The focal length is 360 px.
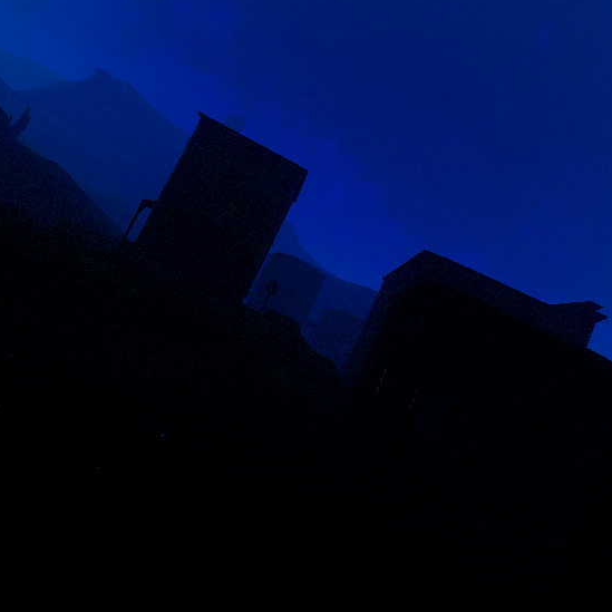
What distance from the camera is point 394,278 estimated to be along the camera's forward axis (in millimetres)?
32043

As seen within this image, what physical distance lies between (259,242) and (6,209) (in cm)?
1392

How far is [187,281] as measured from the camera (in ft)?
75.8

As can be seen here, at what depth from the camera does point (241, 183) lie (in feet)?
82.9

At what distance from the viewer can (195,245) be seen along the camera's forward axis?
24918 millimetres

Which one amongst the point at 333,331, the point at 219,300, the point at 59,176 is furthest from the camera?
the point at 333,331

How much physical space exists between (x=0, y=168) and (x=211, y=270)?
853 inches

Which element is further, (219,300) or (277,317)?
(277,317)

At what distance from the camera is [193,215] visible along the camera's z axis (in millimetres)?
24837

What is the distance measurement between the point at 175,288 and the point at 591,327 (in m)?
26.4

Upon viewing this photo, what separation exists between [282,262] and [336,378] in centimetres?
3121

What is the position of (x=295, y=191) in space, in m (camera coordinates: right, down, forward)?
(-0.84, -9.27, 28.43)

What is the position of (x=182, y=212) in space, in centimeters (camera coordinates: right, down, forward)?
(-861, -650, 2474)

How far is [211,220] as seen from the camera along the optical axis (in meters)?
25.0

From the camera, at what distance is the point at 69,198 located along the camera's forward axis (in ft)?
116

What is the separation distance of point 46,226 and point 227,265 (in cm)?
1053

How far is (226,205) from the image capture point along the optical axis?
82.5 feet

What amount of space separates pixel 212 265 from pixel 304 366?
9.51 m

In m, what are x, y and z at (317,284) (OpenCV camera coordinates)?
(1.68, -3.28, 55.16)

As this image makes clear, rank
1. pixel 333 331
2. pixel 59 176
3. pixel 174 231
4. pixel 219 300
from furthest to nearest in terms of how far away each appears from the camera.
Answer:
pixel 333 331, pixel 59 176, pixel 174 231, pixel 219 300

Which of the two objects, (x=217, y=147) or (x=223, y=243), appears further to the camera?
(x=217, y=147)

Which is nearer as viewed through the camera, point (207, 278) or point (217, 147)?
point (207, 278)

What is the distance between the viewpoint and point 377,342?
21.6 metres
